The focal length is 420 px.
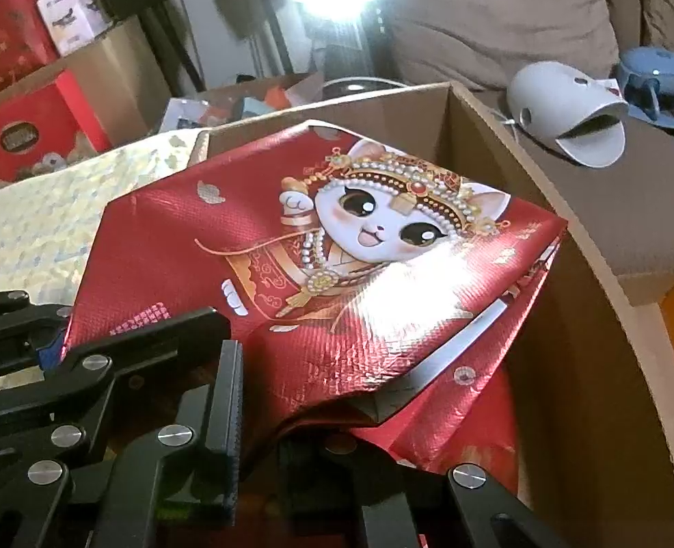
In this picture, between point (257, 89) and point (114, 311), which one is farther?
point (257, 89)

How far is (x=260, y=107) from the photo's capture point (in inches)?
29.41

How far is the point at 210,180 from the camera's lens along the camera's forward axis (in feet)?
0.544

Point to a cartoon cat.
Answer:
[333, 286]

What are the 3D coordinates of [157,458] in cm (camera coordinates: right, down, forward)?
(-3.2, 3.6, 6.9)

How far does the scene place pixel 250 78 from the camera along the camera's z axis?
41.15 inches

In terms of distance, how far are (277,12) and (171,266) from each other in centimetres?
109.4

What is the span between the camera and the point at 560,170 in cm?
56.0

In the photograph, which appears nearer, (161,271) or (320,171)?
(161,271)

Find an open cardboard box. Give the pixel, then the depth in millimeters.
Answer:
(600, 354), 177 millimeters

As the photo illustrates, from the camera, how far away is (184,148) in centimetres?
38.3

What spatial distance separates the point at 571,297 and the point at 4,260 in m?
0.482

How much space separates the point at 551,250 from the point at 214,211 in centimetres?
13.3

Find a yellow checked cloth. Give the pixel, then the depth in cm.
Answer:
[46, 217], 36.5 cm

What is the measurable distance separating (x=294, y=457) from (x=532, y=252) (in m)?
0.110

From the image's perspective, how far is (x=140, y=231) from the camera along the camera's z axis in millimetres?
140

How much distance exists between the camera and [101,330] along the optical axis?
113 mm

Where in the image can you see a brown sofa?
(646, 192)

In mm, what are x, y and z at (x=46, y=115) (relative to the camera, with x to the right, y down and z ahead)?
(-585, -324, 666)

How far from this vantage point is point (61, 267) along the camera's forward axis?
0.302 metres

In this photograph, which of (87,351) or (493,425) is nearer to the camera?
(87,351)
